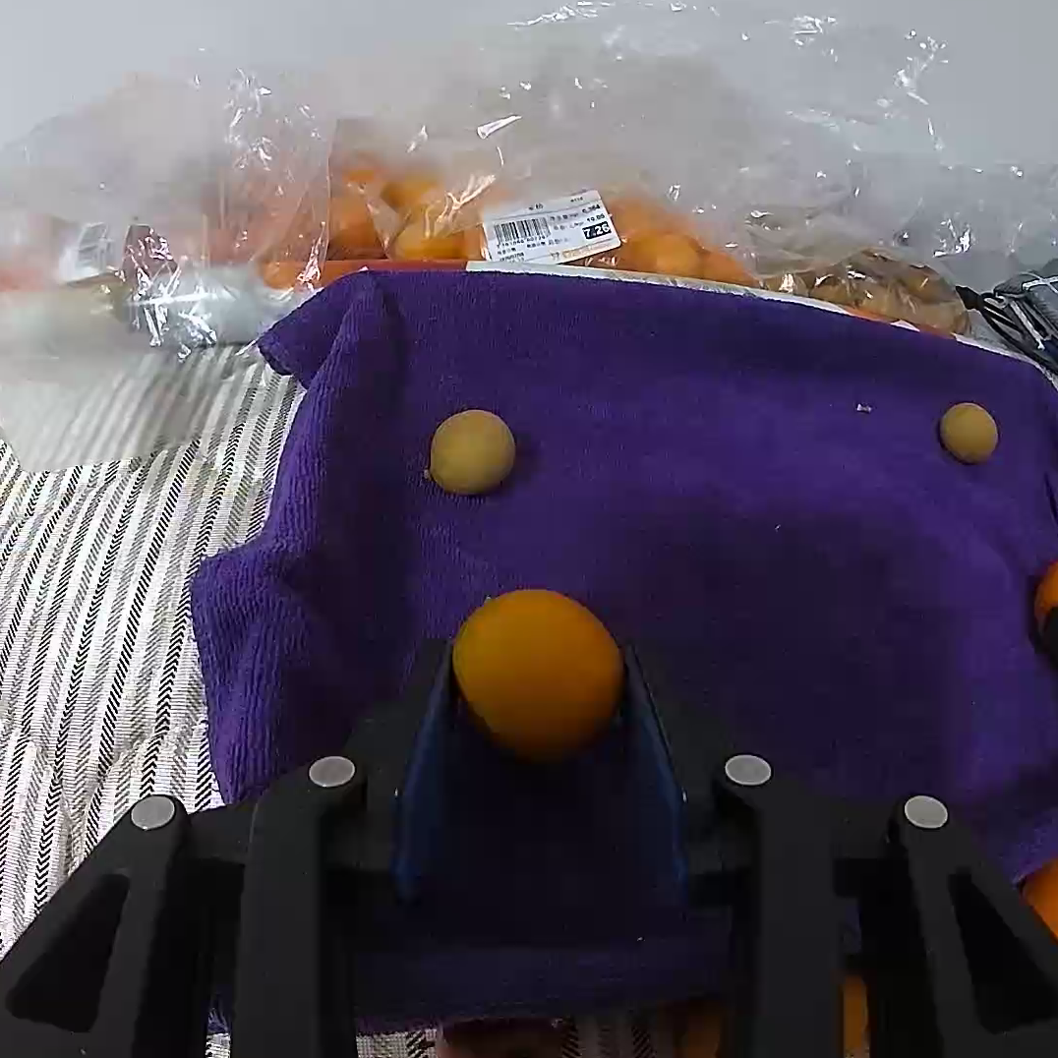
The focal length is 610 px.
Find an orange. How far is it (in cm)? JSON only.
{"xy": [538, 670], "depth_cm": 10.6}
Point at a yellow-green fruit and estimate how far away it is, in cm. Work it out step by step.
Position in the image: (473, 443)
Edge pixels: (430, 447), (514, 457)
Size in pixels = √((514 − 430)² + (457 − 447)²) = 85 px
Physical size ≈ 2.4 cm
Depth = focal length × physical size / size in pixels = 610 × 2.4 / 85 = 17.2 cm
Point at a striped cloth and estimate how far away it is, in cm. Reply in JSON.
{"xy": [35, 687], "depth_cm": 12.1}
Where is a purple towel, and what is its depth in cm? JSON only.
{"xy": [734, 474], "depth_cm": 19.6}
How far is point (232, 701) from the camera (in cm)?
9.8
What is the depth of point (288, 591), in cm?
11.2
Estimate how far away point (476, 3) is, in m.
0.24
